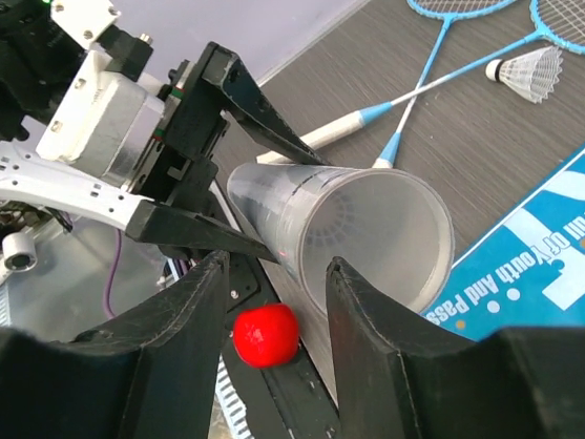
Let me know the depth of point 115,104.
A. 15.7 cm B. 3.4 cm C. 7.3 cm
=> A.
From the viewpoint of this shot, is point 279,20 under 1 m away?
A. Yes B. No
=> A.
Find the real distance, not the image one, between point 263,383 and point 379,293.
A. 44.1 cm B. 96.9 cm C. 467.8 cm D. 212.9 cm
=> A.
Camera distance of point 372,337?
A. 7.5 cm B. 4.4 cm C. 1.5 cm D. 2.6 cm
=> A.
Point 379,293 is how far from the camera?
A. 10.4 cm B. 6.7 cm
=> A.
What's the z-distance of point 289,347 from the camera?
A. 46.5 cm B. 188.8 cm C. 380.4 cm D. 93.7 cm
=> A.
